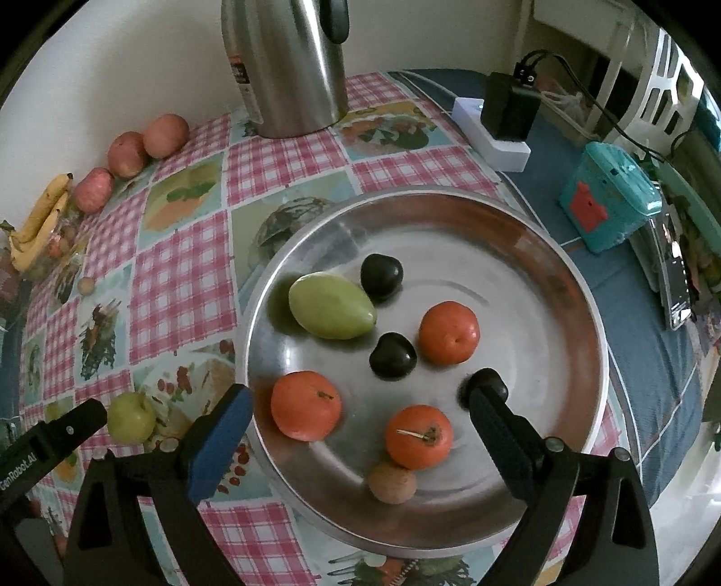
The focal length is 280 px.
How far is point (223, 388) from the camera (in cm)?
17.4
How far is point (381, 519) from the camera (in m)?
0.123
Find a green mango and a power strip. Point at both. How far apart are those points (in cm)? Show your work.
Green mango: pixel (331, 305), depth ≈ 15.5 cm
Power strip: pixel (504, 155), depth ≈ 21.6 cm
Offset across the image ≈ 22.0 cm
Depth offset = 21.6 - 15.5 = 6.1 cm
Straight-line distance = √(offset across the image² + depth offset²) = √(22.0² + 6.1²) = 22.8 cm
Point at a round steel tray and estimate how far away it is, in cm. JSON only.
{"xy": [581, 289], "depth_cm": 14.6}
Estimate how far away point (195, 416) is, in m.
0.167
